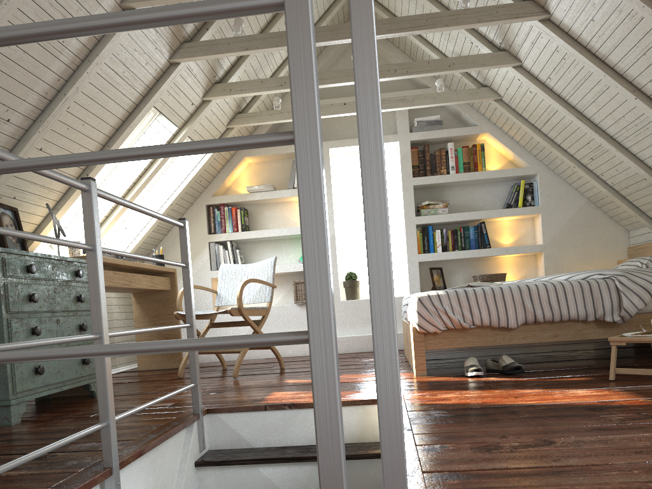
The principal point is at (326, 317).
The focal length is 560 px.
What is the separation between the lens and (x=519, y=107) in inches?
163

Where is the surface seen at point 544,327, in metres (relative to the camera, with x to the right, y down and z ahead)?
(1.16, 0.05, 2.96)

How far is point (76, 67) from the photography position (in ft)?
8.73

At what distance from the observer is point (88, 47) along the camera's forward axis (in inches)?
104

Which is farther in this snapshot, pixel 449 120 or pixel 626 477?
pixel 449 120

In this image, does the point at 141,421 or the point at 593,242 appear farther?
the point at 593,242

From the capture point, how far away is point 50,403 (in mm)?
3024

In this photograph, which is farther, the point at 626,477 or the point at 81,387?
the point at 81,387

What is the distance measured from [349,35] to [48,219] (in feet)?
6.72

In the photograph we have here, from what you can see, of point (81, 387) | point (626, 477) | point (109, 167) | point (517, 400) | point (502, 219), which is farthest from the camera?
point (502, 219)

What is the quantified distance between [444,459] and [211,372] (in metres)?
2.84

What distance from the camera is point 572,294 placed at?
2876mm

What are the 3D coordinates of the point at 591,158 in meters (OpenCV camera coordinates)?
(1.91, -1.14, 4.01)

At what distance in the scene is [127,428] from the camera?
7.09ft

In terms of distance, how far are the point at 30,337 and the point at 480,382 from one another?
2.09 metres

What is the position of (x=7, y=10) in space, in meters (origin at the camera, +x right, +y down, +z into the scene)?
(-1.20, -1.16, 2.11)

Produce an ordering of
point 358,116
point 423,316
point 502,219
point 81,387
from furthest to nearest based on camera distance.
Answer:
point 502,219 > point 81,387 > point 423,316 > point 358,116

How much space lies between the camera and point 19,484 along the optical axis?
1478mm

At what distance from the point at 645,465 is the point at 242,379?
2497 mm

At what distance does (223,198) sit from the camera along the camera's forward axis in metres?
4.94

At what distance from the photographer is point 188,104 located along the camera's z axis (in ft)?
12.2

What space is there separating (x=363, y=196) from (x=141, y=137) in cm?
354

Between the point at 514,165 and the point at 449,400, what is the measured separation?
332 cm
